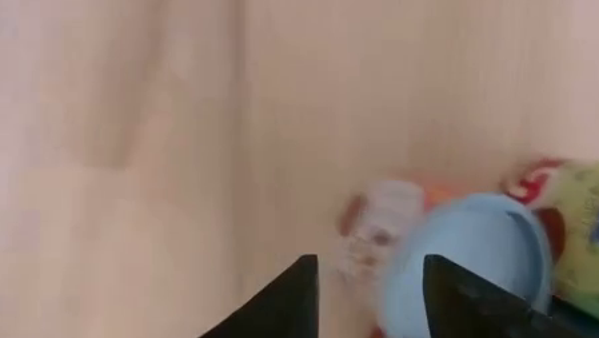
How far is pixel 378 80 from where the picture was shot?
0.18 metres

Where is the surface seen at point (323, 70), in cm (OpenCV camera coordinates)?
(1.0, -4.0, 17.9)

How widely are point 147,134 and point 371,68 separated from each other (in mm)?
109

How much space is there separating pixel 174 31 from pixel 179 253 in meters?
0.11

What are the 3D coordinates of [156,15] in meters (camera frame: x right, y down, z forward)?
(-0.064, -0.069, 0.206)

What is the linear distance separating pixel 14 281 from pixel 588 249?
0.796 feet

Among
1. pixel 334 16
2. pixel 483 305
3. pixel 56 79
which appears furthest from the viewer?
pixel 56 79

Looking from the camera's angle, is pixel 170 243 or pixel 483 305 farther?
pixel 170 243

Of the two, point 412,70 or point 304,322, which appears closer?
point 304,322

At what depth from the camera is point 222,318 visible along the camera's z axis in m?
0.23

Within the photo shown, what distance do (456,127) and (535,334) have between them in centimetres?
14.3

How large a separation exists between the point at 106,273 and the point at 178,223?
4.1 cm

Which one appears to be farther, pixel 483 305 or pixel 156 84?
pixel 156 84

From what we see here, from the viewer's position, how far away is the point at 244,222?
0.23 metres

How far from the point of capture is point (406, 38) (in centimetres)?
18.4

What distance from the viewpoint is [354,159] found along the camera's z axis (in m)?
0.19

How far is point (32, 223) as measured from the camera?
8.13 inches

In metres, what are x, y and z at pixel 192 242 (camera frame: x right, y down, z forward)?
(-0.053, 0.037, 0.221)

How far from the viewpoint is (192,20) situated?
0.688ft

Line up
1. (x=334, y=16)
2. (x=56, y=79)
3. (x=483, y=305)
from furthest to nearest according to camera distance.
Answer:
(x=56, y=79) > (x=334, y=16) > (x=483, y=305)

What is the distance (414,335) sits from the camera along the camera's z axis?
0.14 meters

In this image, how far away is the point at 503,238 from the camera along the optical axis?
0.15 meters

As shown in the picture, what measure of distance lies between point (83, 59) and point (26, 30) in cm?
2.4
